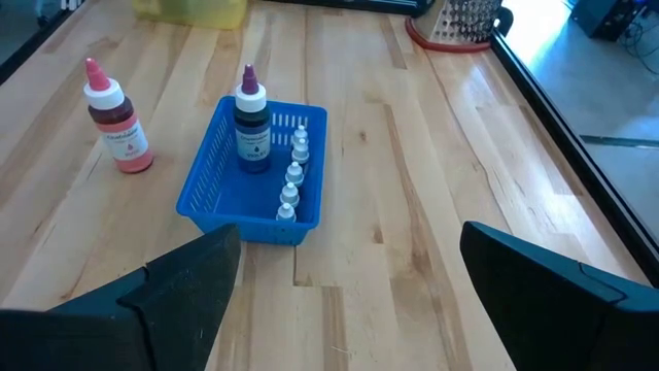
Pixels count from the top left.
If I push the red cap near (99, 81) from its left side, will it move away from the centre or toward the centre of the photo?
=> toward the centre
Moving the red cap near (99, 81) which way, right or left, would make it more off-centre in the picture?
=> left
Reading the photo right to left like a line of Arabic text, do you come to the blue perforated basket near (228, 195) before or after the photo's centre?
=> after
